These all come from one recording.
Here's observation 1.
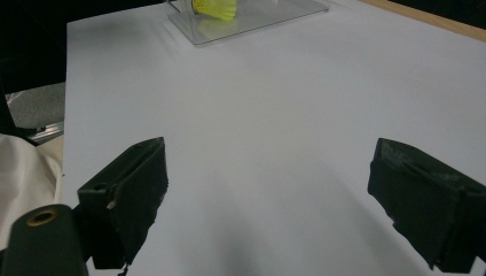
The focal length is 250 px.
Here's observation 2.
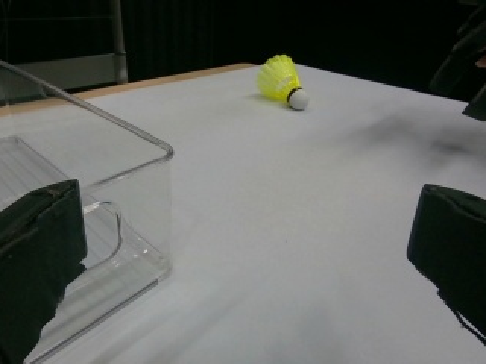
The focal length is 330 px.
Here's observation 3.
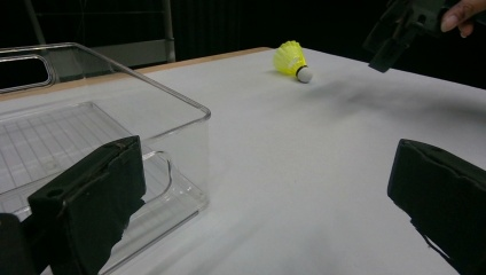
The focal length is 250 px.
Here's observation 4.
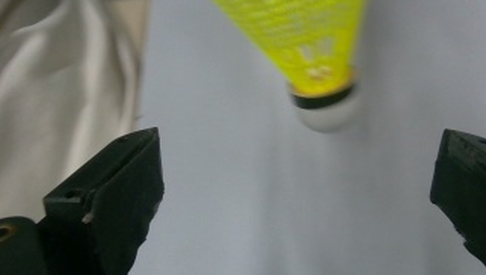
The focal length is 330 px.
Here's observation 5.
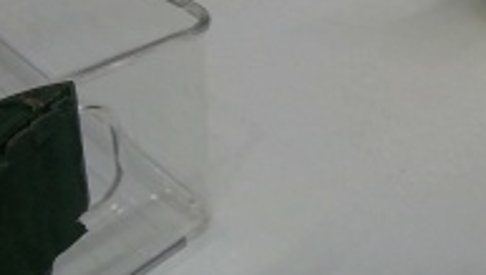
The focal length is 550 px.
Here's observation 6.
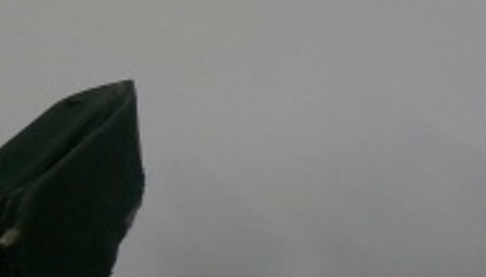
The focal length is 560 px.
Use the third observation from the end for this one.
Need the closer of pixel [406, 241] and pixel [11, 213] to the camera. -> Of the two, pixel [406, 241] and pixel [11, 213], the one nearest the camera is pixel [406, 241].
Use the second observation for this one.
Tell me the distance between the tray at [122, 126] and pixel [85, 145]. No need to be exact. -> Going straight from the tray at [122, 126] to pixel [85, 145] covers 2 inches.
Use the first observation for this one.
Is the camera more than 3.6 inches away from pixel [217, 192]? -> Yes.
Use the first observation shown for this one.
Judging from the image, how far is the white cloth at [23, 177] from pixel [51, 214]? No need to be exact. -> Pixel [51, 214] lies at a distance from the white cloth at [23, 177] of about 10 inches.
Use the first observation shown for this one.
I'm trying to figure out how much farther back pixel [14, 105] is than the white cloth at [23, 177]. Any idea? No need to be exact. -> Taking the white cloth at [23, 177] as the reference, pixel [14, 105] is farther away by 47 inches.
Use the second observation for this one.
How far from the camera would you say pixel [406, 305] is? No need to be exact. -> Pixel [406, 305] has a depth from the camera of 8 inches.
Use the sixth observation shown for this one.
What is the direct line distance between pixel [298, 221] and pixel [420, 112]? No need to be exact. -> In the real scene, pixel [298, 221] and pixel [420, 112] are separated by 2 inches, point to point.
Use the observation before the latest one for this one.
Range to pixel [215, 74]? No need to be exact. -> The image puts pixel [215, 74] at a depth of 11 inches.
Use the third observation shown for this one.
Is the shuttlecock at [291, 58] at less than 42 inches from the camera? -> Yes.
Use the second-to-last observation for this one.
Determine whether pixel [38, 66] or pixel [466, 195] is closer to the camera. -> When pixel [38, 66] and pixel [466, 195] are compared by distance to the camera, the closer is pixel [466, 195].
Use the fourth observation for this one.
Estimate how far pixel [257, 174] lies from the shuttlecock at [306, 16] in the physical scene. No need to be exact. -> In the real scene, the shuttlecock at [306, 16] and pixel [257, 174] are separated by 5 inches, point to point.
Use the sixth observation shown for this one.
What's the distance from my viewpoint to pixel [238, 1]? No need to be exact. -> Pixel [238, 1] has a depth from the camera of 9 inches.
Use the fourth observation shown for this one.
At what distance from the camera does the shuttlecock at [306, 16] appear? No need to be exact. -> Judging by eye, the shuttlecock at [306, 16] is 4 inches from the camera.
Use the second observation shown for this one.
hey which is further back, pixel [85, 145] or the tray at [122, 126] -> Between the tray at [122, 126] and pixel [85, 145], the one that lies farther from the camera is pixel [85, 145].
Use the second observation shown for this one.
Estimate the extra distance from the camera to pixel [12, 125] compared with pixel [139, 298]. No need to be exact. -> Depth-wise, pixel [12, 125] exceeds pixel [139, 298] by 5 inches.
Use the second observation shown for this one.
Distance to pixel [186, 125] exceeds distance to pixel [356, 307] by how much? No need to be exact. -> The extra depth of pixel [186, 125] over pixel [356, 307] is 8 inches.
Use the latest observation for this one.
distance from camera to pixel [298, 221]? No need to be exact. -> The z-distance from the camera to pixel [298, 221] is 6 inches.
